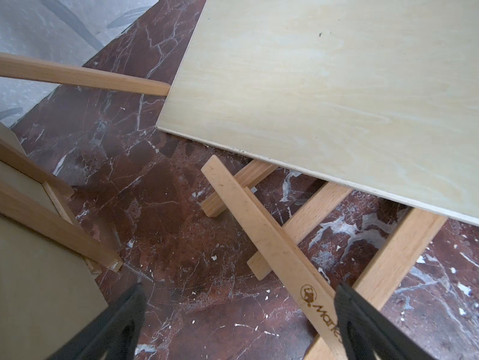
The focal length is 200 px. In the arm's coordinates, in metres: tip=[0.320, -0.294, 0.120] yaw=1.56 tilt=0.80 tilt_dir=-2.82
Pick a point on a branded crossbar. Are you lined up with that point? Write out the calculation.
Branded crossbar: at (266, 240)
Going straight down, the gripper lands at: (276, 265)
Gap right in the picture ≈ 0.002 m
Gap up in the picture ≈ 0.022 m
Picture right, in the arm's axes = (cos(yaw), sin(yaw)) = (cos(1.56), sin(1.56)) = (0.011, 1.000)
Picture up, in the arm's axes = (-sin(yaw), cos(yaw)) = (-1.000, 0.011)
Move = gap right · picture right + gap up · picture up = 0.002 · (0.011, 1.000) + 0.022 · (-1.000, 0.011) = (-0.022, 0.002) m
New position = tip + move = (0.320, -0.294) + (-0.022, 0.002) = (0.298, -0.292) m
Distance to move = √((-0.022)² + 0.002²) = 0.022 m
Lined up (within 0.02 m)? 0.022 ≥ 0.02, so no
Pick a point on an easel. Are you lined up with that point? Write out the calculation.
Easel: at (401, 249)
Going straight down, the gripper lands at: (276, 265)
Gap right in the picture ≈ 0.096 m
Gap up in the picture ≈ 0.016 m
Picture right, in the arm's axes = (cos(yaw), sin(yaw)) = (cos(1.56), sin(1.56)) = (0.011, 1.000)
Picture up, in the arm's axes = (-sin(yaw), cos(yaw)) = (-1.000, 0.011)
Move = gap right · picture right + gap up · picture up = 0.096 · (0.011, 1.000) + 0.016 · (-1.000, 0.011) = (-0.015, 0.096) m
New position = tip + move = (0.320, -0.294) + (-0.015, 0.096) = (0.305, -0.198) m
Distance to move = √((-0.015)² + 0.096²) = 0.097 m
Lined up (within 0.02 m)? 0.097 ≥ 0.02, so no
